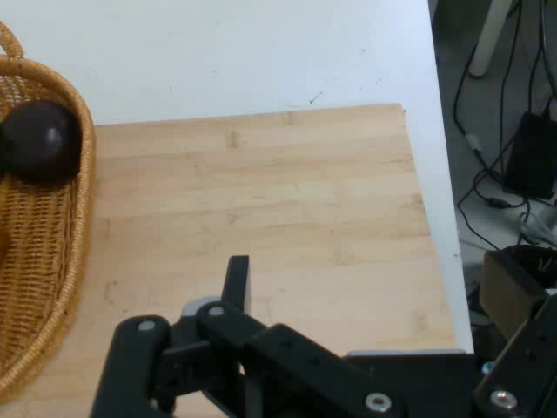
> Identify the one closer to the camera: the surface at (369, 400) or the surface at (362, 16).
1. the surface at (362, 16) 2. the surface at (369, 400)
2
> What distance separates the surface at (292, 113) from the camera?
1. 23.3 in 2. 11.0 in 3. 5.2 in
1
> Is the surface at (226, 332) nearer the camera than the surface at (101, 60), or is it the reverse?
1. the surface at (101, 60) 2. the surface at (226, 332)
2
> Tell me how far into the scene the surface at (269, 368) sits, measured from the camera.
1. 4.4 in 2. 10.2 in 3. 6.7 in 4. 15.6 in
1
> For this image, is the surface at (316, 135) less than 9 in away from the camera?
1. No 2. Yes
1
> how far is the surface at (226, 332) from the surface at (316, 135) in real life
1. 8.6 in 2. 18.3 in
2
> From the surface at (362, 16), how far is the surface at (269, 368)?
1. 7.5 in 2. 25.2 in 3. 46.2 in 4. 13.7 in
2
